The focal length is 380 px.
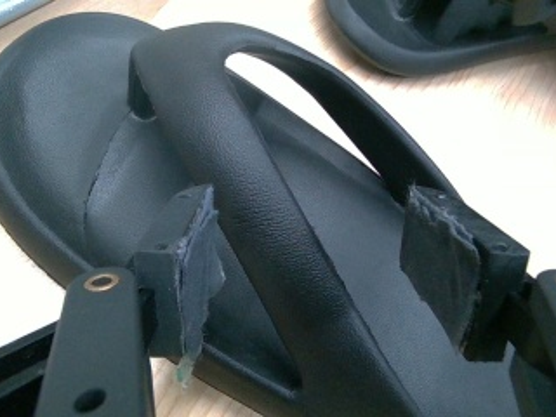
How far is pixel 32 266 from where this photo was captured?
134 millimetres

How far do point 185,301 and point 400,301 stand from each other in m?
0.090

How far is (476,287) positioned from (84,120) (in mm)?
145

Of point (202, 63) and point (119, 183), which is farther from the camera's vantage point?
point (119, 183)

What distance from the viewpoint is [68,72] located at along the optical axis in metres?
0.152

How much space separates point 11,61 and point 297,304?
0.470ft

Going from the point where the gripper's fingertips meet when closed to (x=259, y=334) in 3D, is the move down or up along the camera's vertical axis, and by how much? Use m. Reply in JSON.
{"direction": "down", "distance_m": 0.038}

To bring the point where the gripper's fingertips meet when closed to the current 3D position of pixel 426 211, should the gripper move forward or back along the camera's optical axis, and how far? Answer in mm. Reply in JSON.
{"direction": "back", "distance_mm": 21}

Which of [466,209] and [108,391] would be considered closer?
[108,391]

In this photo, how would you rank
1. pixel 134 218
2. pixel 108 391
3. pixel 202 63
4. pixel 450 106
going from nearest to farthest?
pixel 108 391 < pixel 202 63 < pixel 134 218 < pixel 450 106

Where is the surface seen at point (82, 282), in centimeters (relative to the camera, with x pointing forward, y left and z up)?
(6.7, 3.5, -1.3)

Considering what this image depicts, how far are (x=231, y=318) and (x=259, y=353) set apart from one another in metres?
0.019

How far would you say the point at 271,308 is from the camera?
10.9 centimetres

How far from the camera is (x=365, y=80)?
230mm

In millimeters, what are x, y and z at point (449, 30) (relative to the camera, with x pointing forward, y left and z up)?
(243, -110, 115)

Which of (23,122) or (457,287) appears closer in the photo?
(457,287)

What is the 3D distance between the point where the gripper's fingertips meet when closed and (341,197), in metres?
0.052

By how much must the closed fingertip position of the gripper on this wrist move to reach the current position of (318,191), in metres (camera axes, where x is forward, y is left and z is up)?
(0.045, -0.009, 0.009)

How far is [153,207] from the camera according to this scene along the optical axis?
5.19 inches

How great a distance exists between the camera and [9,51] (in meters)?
0.147

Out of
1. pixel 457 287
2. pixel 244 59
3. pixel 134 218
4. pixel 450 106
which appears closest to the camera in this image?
pixel 457 287

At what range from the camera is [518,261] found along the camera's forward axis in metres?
0.069

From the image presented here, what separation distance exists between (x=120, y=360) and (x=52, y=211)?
97mm

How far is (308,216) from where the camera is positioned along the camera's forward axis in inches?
5.88

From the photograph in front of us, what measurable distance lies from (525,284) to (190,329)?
0.216 ft

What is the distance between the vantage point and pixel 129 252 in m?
0.117

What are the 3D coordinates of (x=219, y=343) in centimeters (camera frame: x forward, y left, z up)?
(11.5, 1.8, -4.1)
